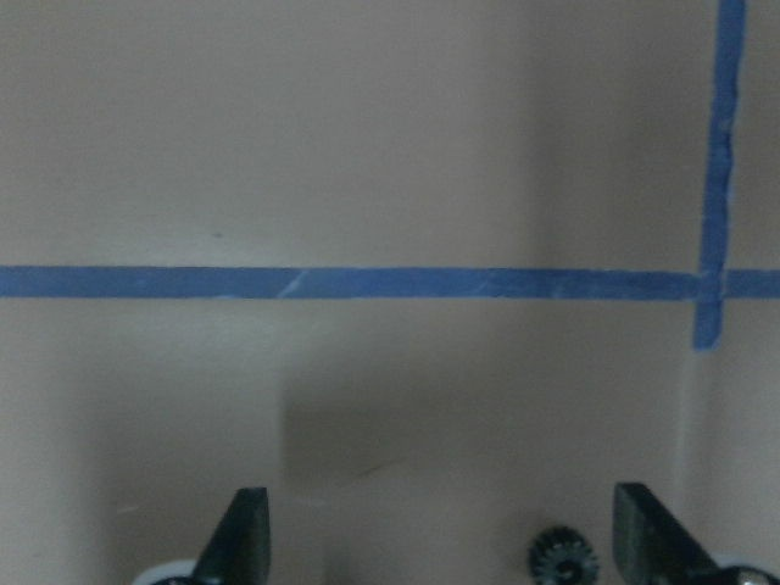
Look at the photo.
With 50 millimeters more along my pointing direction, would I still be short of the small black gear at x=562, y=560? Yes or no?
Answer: no
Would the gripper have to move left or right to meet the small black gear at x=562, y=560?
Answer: Right for the small black gear at x=562, y=560.
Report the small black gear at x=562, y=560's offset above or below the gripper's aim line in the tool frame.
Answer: It's 35 millimeters down.
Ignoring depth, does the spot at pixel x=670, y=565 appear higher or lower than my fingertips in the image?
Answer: The spot at pixel x=670, y=565 is lower in the image.
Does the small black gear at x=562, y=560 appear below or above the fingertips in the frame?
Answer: The small black gear at x=562, y=560 appears below the fingertips in the frame.
